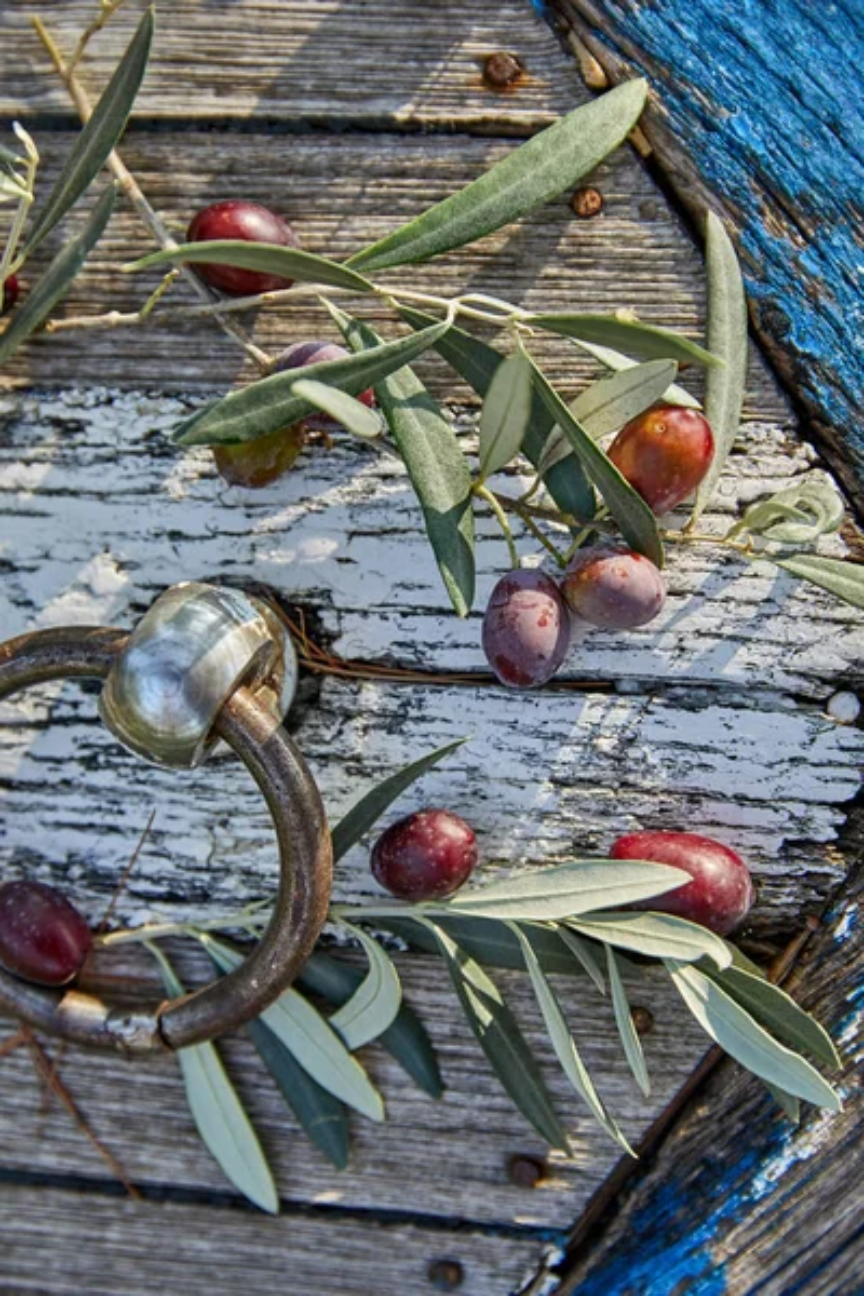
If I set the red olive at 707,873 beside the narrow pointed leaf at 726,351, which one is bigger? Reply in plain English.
The narrow pointed leaf, by longest dimension.
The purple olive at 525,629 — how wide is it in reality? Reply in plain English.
Approximately 15 mm.
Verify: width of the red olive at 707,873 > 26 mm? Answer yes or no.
No
